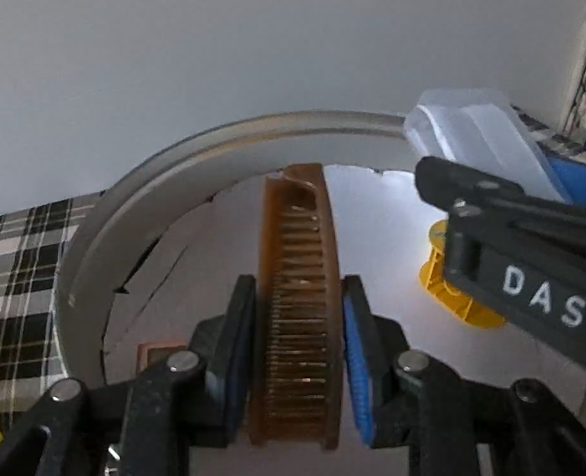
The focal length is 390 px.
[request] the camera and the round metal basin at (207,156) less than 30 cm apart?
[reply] Yes.
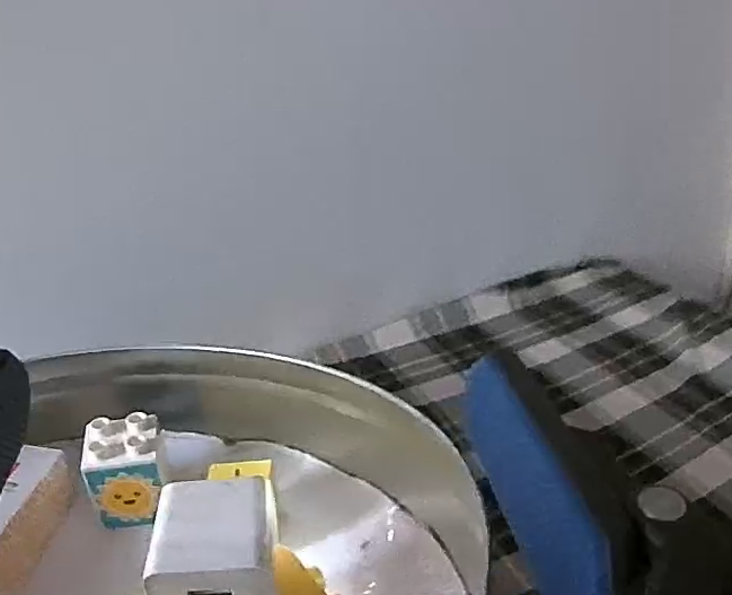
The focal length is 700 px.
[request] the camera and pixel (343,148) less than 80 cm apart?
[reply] Yes.
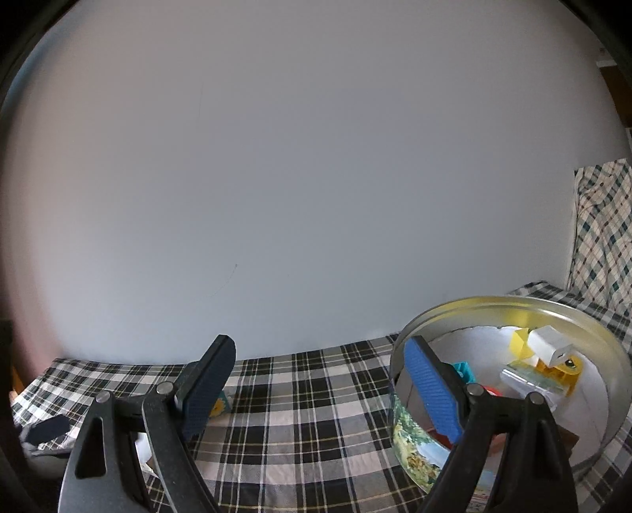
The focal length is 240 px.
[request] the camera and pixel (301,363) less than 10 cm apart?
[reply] No.
